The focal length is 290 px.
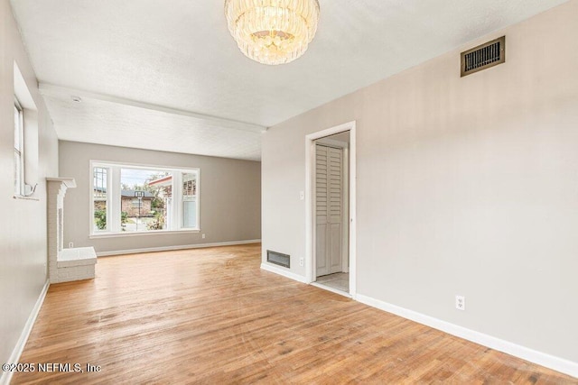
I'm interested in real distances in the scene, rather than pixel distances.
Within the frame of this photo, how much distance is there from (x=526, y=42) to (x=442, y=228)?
5.01 ft

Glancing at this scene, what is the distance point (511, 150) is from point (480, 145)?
0.72 feet

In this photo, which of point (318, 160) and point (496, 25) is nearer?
point (496, 25)

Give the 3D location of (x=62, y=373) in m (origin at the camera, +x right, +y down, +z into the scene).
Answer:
(-1.49, 1.19, 1.91)

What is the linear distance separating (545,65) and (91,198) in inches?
291

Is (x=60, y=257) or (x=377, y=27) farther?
(x=60, y=257)

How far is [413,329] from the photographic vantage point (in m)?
2.56

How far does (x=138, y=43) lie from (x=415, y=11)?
2.16m

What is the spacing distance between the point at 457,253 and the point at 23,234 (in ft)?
11.7

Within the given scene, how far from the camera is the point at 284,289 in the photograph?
12.4 ft

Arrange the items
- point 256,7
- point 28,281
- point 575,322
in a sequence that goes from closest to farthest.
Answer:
1. point 256,7
2. point 575,322
3. point 28,281

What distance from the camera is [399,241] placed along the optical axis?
2.92m

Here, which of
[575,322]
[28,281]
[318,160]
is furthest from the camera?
[318,160]

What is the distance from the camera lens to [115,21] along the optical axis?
2.11 m

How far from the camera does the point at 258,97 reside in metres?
3.63

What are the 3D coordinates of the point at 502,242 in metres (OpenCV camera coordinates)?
(1.62, 0.38, 2.20)

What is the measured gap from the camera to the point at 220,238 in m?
7.92

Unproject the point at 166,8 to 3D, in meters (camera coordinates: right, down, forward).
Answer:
(-0.83, -1.25, 1.97)

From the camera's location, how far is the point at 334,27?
2178mm

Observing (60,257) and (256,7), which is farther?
(60,257)

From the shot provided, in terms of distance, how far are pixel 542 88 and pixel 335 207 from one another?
9.76ft

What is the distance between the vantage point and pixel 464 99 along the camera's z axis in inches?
95.8

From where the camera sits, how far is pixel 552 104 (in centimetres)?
198
